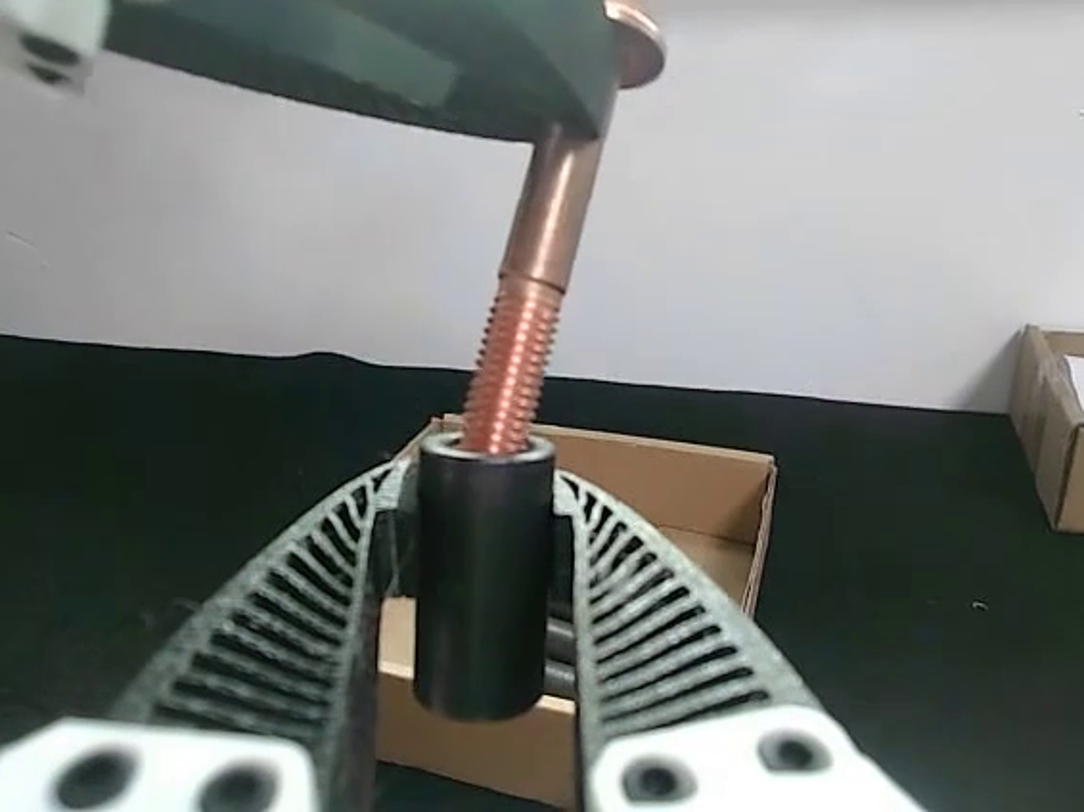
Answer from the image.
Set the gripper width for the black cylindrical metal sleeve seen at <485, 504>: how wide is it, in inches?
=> Probably around 0.7 inches.
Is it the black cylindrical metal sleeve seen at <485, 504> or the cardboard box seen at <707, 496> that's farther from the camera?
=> My answer is the cardboard box.
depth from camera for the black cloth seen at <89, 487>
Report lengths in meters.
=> Maybe 0.486 meters.
